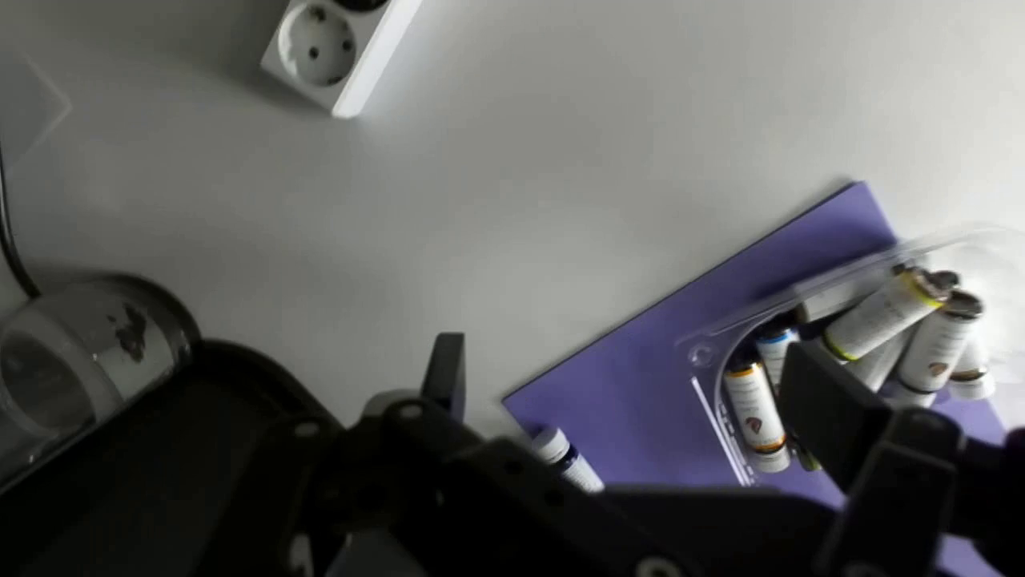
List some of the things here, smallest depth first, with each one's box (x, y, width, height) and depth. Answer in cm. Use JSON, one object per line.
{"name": "small white bottle", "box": [821, 268, 133, 94], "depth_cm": 30.6}
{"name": "white power strip", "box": [261, 0, 160, 118], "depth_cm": 31.5}
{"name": "clear plastic container", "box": [0, 278, 198, 212], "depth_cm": 31.9}
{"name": "small white bottle", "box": [891, 289, 92, 118], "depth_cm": 32.6}
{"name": "small white bottle", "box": [948, 335, 48, 66], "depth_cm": 34.6}
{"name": "clear plastic container", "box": [676, 226, 349, 280], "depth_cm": 34.7}
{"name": "small white bottle", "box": [723, 351, 67, 122], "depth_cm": 35.1}
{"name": "black cable", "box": [0, 148, 41, 150], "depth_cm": 38.5}
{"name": "purple paper sheet", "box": [504, 183, 500, 392], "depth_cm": 38.5}

